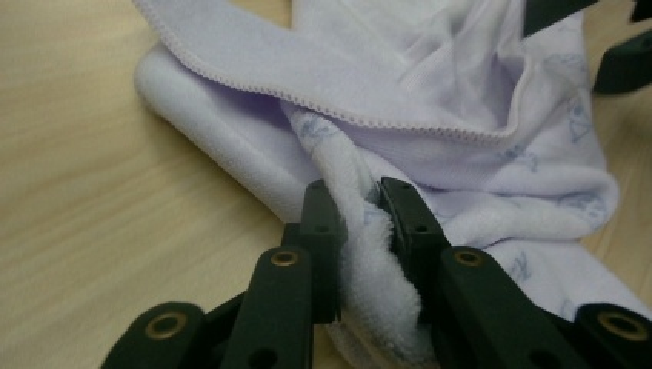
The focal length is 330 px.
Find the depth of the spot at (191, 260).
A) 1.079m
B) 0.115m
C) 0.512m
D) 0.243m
B)
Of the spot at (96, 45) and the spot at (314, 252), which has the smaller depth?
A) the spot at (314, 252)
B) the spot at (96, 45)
A)
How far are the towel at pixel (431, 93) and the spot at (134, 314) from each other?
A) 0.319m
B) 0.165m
B)
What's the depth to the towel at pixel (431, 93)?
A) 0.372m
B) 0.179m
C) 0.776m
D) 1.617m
B)
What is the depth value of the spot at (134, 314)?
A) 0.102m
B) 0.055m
A)
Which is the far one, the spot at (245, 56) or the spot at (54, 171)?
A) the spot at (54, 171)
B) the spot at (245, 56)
B)
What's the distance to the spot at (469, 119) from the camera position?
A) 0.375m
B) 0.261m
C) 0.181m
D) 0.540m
C)
